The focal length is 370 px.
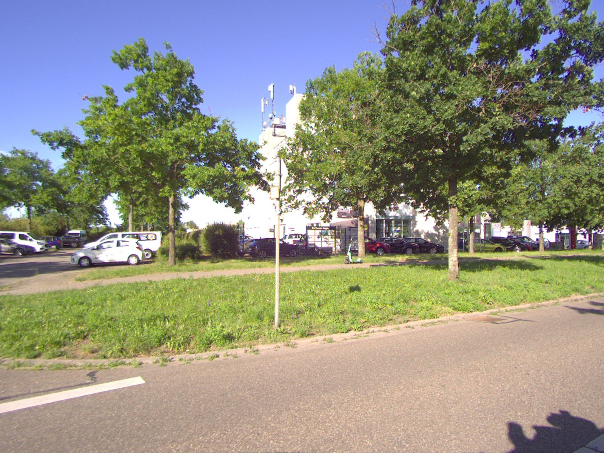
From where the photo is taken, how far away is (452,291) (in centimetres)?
958

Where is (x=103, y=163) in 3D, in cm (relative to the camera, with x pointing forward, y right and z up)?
(1453, -794, 243)

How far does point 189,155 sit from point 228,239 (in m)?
6.91

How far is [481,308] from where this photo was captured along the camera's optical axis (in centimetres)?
812

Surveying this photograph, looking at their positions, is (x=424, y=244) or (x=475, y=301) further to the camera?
(x=424, y=244)

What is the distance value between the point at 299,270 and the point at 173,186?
6520 millimetres

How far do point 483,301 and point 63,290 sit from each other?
10430mm

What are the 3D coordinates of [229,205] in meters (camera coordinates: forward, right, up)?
(18.42, -3.63, 1.02)

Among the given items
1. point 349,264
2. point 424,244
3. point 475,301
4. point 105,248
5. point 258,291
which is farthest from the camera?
point 424,244

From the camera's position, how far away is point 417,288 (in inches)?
364

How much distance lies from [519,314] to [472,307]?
2.83 ft

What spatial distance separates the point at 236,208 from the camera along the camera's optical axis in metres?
18.2

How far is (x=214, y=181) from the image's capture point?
46.9ft

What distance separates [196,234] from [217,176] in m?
20.7

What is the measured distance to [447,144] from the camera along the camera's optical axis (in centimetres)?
1220

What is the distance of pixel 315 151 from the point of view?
21386mm

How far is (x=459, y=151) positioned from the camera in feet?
32.8

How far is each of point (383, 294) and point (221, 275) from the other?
535 cm

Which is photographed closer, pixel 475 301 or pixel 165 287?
pixel 475 301

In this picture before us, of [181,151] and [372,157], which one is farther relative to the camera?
[181,151]

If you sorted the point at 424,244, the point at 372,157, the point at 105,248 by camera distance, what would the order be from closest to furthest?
the point at 372,157 < the point at 105,248 < the point at 424,244

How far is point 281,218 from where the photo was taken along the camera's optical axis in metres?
47.9

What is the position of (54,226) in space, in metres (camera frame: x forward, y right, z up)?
(51.15, -34.99, 0.02)
